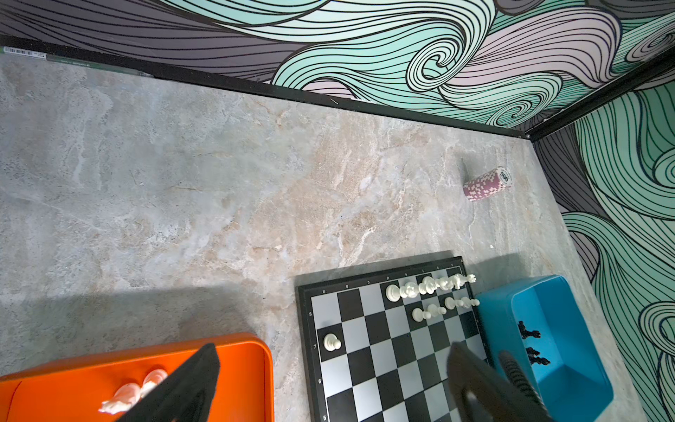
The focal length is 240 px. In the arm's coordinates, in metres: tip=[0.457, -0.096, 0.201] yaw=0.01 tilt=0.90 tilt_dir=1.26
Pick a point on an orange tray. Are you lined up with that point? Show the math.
Orange tray: at (59, 390)
Where the gripper would land, going straight down: (264, 330)
Gap right in the image: about -0.156 m
Gap up in the image: about -0.037 m
Image right, in the arm's axes = (cos(yaw), sin(yaw)) = (cos(0.01), sin(0.01)) = (1.000, 0.010)
Image up, in the arm's axes = (-sin(yaw), cos(yaw)) = (-0.010, 1.000)
Move = gap right * image right + gap up * image up = -0.156 * (1.000, 0.010) + (-0.037) * (-0.010, 1.000) = (-0.156, -0.039) m
Target = tip + move = (0.457, -0.096) + (-0.156, -0.039) = (0.301, -0.135) m
Length of the move = sqrt((-0.156)^2 + (-0.039)^2) = 0.161 m
Lined up (within 0.02 m)? 0.161 >= 0.02, so no
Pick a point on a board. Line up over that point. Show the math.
Board: at (380, 380)
Where the gripper would land, going straight down: (264, 330)
Gap right in the image: about 0.135 m
Gap up in the image: about -0.053 m
Image right, in the arm's axes = (cos(yaw), sin(yaw)) = (cos(0.01), sin(0.01)) = (1.000, 0.010)
Image up, in the arm's axes = (-sin(yaw), cos(yaw)) = (-0.010, 1.000)
Move = gap right * image right + gap up * image up = 0.135 * (1.000, 0.010) + (-0.053) * (-0.010, 1.000) = (0.136, -0.052) m
Target = tip + move = (0.457, -0.096) + (0.136, -0.052) = (0.593, -0.148) m
Length of the move = sqrt(0.136^2 + (-0.052)^2) = 0.146 m
Lined up to begin with (within 0.02 m)? 0.146 >= 0.02, so no
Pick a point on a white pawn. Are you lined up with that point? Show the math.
White pawn: at (331, 341)
Where the gripper would land, going straight down: (264, 330)
Gap right in the image: about 0.070 m
Gap up in the image: about -0.013 m
Image right, in the arm's axes = (cos(yaw), sin(yaw)) = (cos(0.01), sin(0.01)) = (1.000, 0.010)
Image up, in the arm's axes = (-sin(yaw), cos(yaw)) = (-0.010, 1.000)
Move = gap right * image right + gap up * image up = 0.070 * (1.000, 0.010) + (-0.013) * (-0.010, 1.000) = (0.070, -0.012) m
Target = tip + move = (0.457, -0.096) + (0.070, -0.012) = (0.527, -0.108) m
Length of the move = sqrt(0.070^2 + (-0.012)^2) = 0.071 m
Lined up (within 0.02 m)? 0.071 >= 0.02, so no
